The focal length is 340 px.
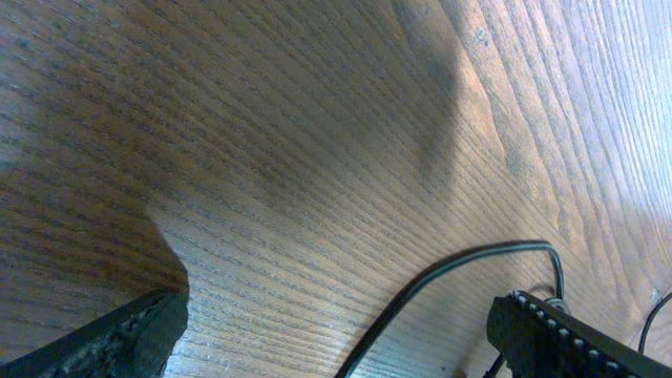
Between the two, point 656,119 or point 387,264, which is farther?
point 656,119

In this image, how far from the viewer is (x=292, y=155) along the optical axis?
0.10 m

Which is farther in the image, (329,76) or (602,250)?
(602,250)

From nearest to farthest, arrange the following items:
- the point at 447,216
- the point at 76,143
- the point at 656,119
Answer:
the point at 76,143, the point at 447,216, the point at 656,119

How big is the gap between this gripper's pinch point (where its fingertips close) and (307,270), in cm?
2.8

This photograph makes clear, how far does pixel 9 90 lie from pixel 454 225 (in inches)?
6.09

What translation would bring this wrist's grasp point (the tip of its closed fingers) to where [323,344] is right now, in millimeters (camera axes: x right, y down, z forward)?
(-5, 28, 39)

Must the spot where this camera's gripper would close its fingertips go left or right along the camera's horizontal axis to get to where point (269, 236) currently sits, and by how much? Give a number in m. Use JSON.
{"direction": "left", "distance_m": 0.021}

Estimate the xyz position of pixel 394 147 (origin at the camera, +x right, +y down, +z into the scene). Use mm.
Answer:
(21, -16, 127)

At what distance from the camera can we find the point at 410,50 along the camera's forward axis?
0.388ft

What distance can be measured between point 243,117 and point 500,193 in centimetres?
13.6

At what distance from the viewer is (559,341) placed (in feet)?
0.24

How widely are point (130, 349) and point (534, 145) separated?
19.1 cm

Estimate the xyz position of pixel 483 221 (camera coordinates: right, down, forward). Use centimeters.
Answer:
(7.3, 1.6, 17.1)

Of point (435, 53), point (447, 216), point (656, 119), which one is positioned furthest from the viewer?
point (656, 119)

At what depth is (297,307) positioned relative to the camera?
12.3 cm

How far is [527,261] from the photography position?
0.21 metres

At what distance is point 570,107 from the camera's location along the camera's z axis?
7.36 inches

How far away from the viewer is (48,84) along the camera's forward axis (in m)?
0.07

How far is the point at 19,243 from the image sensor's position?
75mm

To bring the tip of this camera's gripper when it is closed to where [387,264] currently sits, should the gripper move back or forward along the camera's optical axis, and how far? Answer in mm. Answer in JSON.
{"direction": "forward", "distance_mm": 46}

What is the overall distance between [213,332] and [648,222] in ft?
1.30

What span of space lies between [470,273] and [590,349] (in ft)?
0.38

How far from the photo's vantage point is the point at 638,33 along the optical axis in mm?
206

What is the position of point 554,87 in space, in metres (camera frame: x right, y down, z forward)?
(0.111, -0.053, 0.174)

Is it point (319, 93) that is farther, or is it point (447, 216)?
point (447, 216)

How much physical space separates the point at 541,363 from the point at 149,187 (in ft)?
0.35
